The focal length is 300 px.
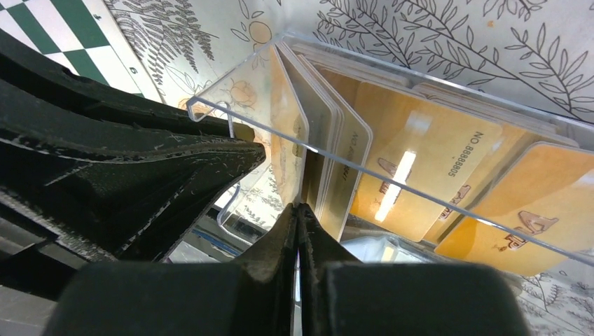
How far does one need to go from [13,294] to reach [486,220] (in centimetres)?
16.9

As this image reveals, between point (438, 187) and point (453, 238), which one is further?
point (453, 238)

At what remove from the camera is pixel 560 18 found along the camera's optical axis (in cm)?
9.3

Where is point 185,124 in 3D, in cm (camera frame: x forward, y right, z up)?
(12.8, -4.8, 2.0)

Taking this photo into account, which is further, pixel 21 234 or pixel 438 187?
pixel 438 187

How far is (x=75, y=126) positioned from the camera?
0.269ft

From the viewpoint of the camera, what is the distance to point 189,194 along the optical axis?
135 millimetres

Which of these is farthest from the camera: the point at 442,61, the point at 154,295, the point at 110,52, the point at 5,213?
the point at 110,52

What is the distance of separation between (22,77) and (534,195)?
18.1 centimetres

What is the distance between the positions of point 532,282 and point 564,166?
10.2 centimetres

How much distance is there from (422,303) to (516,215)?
128 millimetres

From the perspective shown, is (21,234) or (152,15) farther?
(152,15)

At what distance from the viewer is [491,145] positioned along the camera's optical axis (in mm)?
115

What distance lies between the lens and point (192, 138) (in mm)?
119

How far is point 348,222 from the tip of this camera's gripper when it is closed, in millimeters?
60

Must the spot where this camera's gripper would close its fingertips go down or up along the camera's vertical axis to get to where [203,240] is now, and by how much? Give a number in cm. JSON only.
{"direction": "down", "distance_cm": 7.2}

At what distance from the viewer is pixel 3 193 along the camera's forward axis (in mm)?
69

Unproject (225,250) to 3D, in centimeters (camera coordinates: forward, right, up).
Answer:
(38.0, -9.3, -9.9)

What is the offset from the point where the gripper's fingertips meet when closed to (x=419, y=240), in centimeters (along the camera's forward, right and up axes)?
(1.9, 6.7, -2.0)

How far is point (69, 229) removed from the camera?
0.285ft

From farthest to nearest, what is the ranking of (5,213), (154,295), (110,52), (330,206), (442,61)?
(110,52) > (330,206) > (442,61) > (5,213) > (154,295)

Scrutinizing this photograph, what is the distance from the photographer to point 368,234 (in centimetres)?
20.3

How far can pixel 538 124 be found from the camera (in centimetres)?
11.2

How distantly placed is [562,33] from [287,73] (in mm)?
93

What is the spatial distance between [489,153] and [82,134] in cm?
13.8

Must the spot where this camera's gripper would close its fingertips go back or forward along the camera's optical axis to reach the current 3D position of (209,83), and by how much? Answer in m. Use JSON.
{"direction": "forward", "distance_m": 0.041}

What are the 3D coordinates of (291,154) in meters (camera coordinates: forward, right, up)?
(0.131, -0.004, 0.007)
